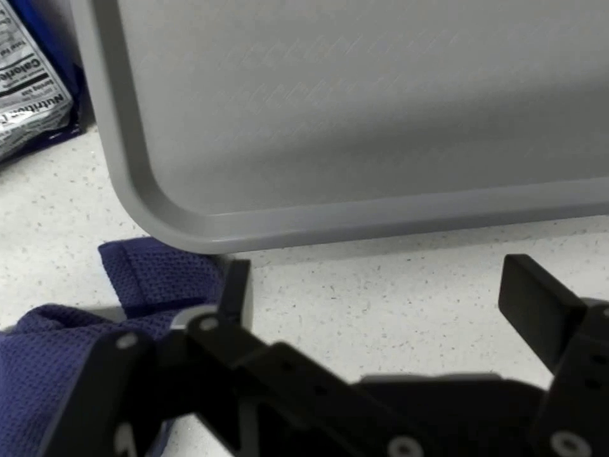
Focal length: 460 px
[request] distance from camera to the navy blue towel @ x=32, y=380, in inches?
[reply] 10.1in
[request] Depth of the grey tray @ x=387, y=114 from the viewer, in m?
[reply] 0.279m
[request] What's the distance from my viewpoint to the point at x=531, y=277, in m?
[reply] 0.143m
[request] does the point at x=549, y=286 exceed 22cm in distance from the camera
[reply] no
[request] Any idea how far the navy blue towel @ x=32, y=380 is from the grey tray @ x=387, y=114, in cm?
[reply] 25.6cm
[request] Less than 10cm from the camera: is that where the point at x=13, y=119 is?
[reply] no
